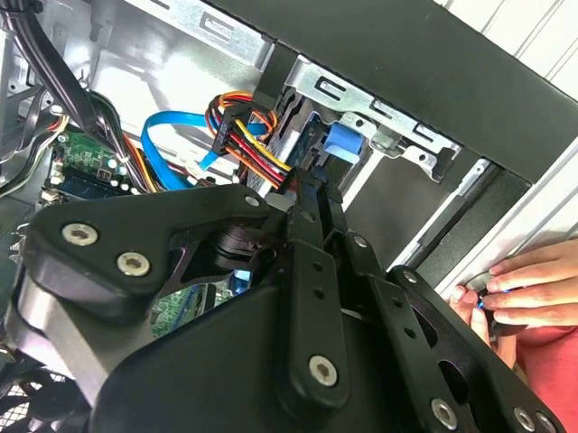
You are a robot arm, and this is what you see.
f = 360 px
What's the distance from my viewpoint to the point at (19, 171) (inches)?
Approximately 12.3 inches.
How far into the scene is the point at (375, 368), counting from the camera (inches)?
It's roughly 3.1 inches from the lens.
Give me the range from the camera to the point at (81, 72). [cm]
The point at (81, 72) sits about 23.0 centimeters away.
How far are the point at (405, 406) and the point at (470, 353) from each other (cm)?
Close to 3.7 centimeters.
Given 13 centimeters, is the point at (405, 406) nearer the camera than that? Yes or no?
Yes
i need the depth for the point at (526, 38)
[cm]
About 29.5 centimeters from the camera.
